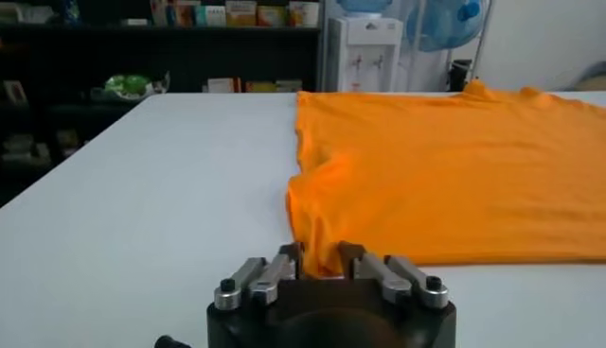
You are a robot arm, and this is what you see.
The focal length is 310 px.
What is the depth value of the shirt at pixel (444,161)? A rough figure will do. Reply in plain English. 366 mm, roughly.
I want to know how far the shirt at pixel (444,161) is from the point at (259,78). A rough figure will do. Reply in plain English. About 1582 mm.
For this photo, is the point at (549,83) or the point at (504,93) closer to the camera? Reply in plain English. Pretty sure it's the point at (504,93).
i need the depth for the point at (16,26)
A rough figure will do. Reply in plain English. Close to 1394 mm.
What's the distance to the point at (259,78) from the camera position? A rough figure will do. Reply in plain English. Close to 1787 mm.
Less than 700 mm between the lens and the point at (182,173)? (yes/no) Yes.
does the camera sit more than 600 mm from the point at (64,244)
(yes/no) No.
